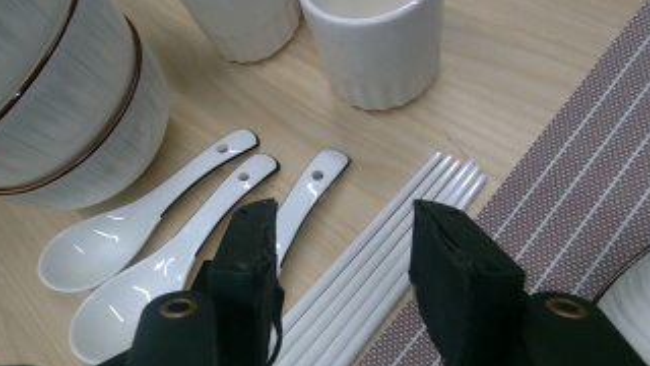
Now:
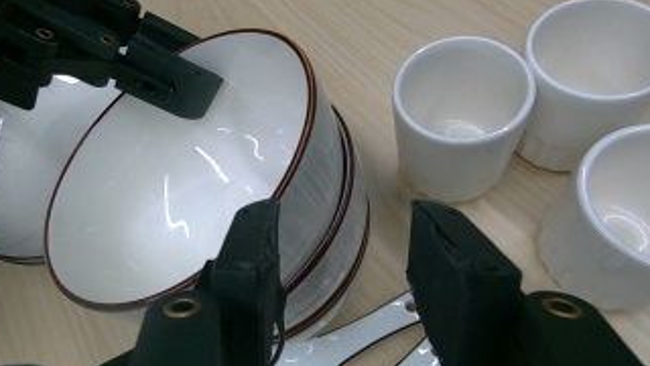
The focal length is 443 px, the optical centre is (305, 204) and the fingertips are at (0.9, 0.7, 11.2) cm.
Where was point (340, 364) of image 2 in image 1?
[165, 211]
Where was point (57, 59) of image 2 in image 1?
out of view
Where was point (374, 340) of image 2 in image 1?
[192, 183]
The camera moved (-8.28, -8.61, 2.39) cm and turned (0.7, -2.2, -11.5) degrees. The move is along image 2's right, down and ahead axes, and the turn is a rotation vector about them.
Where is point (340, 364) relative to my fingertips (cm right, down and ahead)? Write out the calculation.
In image 1: (165, 211)
Lens distortion: small
Corrected for the turn = (165, 211) rotated by (-0.7, 2.2, 11.5) degrees = (184, 190)
Shift in y = 190 − 364 = -174 px
Pixels from centre = 190 − 204 = -14 px
Depth = (focal length × move down − pixels from centre × move ahead) ÷ shift = (443 × (-8.61) − (-14) × 2.39) ÷ (-174) = (-3814.23 − (-33.46)) ÷ (-174) = -3780.77 ÷ (-174) = 21.7 cm
Right of the camera = (x − centre x) × depth ÷ focal length = (340 − 305) × 21.7 ÷ 443 = 1.7 cm
Down from the camera = (y − centre y) × depth ÷ focal length = (364 − 204) × 21.7 ÷ 443 = 7.8 cm
Offset = (right, down, depth) − fingertips = (1.7, 7.8, 21.7) − (0.9, 0.7, 11.2) = (0.8, 7.1, 10.5) cm
Would the fingertips close on that exact spot? no
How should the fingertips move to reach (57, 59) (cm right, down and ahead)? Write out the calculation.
In image 1: out of view, so can't triangulate
Depth ≈ 15.8 cm
Right of the camera = (x − centre x) × depth ÷ focal length = (57 − 305) × 15.8 ÷ 443 = -8.8 cm
Down from the camera = (y − centre y) × depth ÷ focal length = (59 − 204) × 15.8 ÷ 443 = -5.2 cm
Offset = (right, down, depth) − fingertips = (-8.8, -5.2, 15.8) − (0.9, 0.7, 11.2) = (-9.7, -5.9, 4.6) cm
Would the fingertips close on that exact spot? no
